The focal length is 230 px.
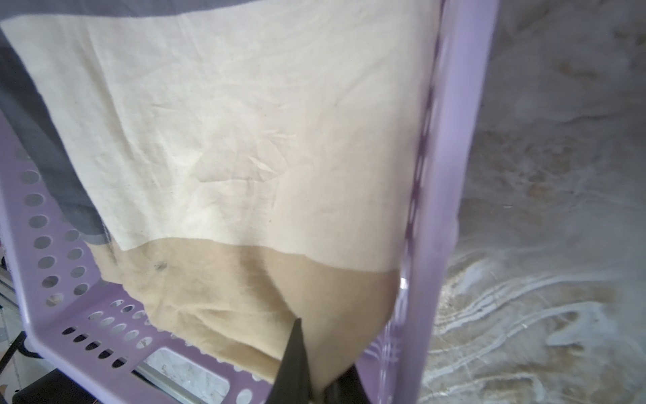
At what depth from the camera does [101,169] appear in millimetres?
121

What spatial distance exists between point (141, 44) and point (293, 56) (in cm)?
7.2

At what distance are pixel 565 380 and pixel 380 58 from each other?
179mm

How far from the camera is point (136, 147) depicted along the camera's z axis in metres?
0.115

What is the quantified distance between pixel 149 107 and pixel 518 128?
0.177 meters

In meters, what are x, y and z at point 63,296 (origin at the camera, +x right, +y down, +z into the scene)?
(-0.198, 0.069, 0.176)

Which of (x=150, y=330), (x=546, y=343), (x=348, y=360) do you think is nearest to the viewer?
(x=348, y=360)

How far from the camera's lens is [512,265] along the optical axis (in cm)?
12.0

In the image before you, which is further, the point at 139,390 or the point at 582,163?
the point at 139,390

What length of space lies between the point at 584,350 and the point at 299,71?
185mm

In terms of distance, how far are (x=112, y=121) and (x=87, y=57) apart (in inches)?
1.01

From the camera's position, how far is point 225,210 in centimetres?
10.9

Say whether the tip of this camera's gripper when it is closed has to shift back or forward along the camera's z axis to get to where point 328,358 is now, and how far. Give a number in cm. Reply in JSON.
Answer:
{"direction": "back", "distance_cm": 2.4}

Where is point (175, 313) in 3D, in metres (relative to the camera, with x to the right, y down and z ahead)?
(-0.083, 0.061, 0.132)

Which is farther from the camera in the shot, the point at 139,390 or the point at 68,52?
the point at 139,390

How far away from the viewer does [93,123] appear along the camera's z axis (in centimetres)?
11.2

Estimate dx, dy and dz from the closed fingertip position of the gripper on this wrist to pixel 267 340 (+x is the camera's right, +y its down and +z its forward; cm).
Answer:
(-2.4, 1.0, 1.0)

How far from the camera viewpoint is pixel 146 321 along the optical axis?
0.180 meters

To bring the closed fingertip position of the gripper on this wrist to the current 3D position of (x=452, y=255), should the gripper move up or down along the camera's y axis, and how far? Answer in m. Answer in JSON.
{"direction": "up", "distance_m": 0.022}

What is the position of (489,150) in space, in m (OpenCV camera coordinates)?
(0.087, -0.024, 0.114)

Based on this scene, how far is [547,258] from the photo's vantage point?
4.48 inches

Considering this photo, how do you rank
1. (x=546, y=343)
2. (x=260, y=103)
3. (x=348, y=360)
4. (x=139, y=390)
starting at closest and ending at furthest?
(x=348, y=360) → (x=260, y=103) → (x=546, y=343) → (x=139, y=390)

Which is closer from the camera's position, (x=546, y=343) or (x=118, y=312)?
(x=546, y=343)

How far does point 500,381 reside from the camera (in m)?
0.132

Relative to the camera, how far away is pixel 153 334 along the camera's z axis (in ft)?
0.563

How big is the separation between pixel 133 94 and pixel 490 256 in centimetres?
19.5

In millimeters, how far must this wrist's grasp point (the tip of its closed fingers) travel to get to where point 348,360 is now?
28
